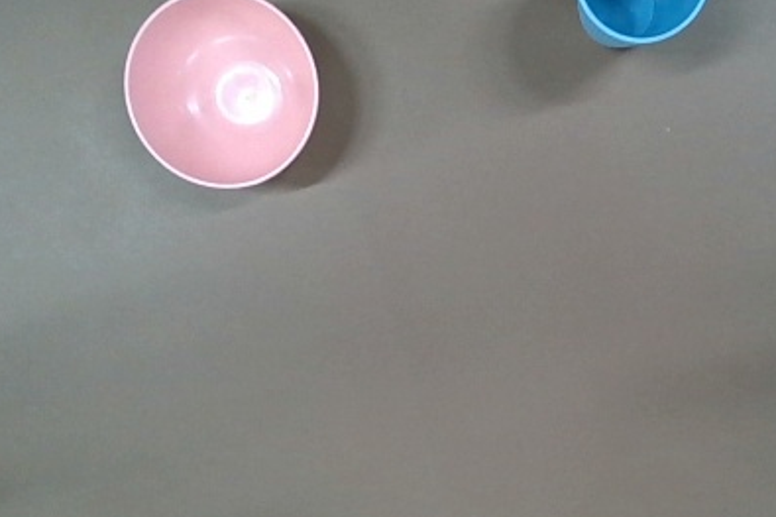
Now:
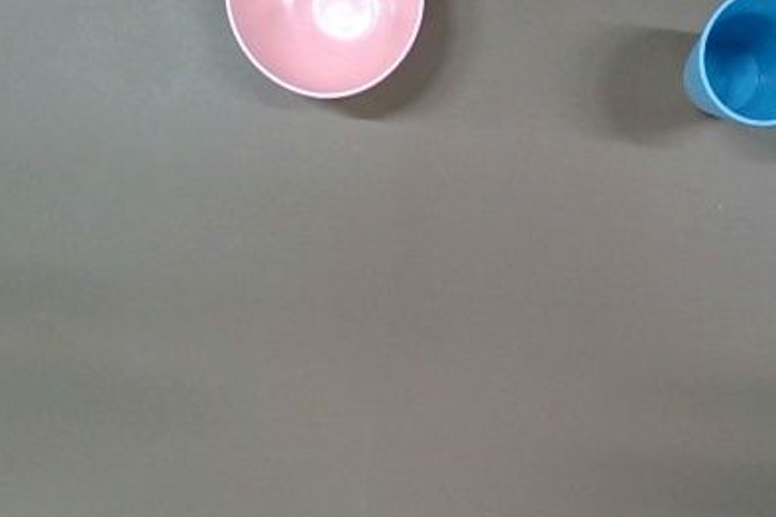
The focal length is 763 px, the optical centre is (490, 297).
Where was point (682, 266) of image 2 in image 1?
[655, 198]
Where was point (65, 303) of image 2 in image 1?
[111, 463]
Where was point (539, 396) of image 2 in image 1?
[572, 374]
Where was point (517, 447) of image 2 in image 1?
[572, 429]
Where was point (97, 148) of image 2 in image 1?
[82, 312]
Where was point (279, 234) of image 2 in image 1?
[275, 322]
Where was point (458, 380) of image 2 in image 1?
[492, 389]
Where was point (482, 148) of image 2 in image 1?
[424, 167]
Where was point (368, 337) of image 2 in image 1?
[393, 383]
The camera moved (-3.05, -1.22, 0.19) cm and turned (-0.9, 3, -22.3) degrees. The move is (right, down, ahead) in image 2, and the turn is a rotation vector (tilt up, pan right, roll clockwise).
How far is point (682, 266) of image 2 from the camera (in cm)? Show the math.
In image 1: (655, 198)
Lens distortion: small
Corrected for the turn = (655, 198) rotated by (0.9, -3, 22.3) degrees = (642, 249)
Disparity in x = 642 - 682 = -40 px
Pixels from centre = 642 - 490 = 152 px
Depth = (focal length * move right - pixels from centre * move ahead) / disparity = (763 * (-3.05) - 152 * 0.19) / (-40) = (-2327.15 - 28.88) / (-40) = -2356.03 / (-40) = 58.9 cm
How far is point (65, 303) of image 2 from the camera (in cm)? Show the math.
In image 1: (111, 463)
Lens distortion: small
Corrected for the turn = (111, 463) rotated by (0.9, -3, 22.3) degrees = (28, 287)
Disparity in x = 28 - 65 = -37 px
Pixels from centre = 28 - 490 = -462 px
Depth = (focal length * move right - pixels from centre * move ahead) / disparity = (763 * (-3.05) - (-462) * 0.19) / (-37) = (-2327.15 - (-87.78)) / (-37) = -2239.37 / (-37) = 60.5 cm
